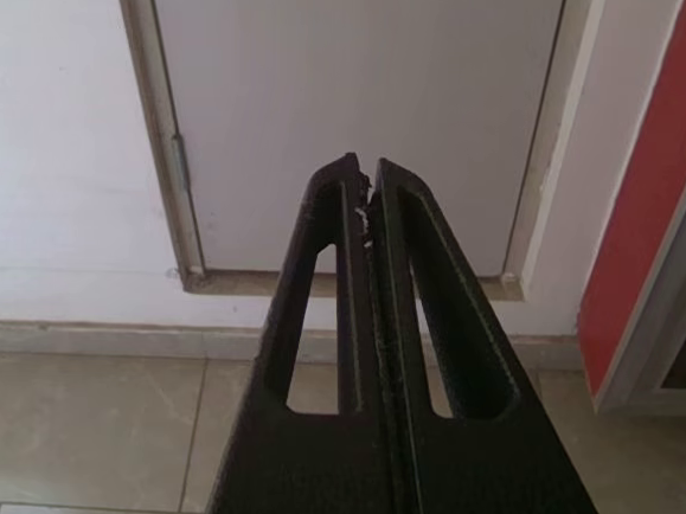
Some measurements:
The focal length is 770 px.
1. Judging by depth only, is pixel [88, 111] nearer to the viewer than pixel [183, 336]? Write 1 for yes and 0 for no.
1
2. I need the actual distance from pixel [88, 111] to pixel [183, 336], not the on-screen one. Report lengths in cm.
48.9 cm
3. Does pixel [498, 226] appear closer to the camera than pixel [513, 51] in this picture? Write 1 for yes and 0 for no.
0
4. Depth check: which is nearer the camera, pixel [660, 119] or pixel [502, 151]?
Pixel [660, 119]
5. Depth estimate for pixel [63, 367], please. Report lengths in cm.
140.0 cm
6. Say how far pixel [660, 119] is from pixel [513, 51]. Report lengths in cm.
19.1 cm
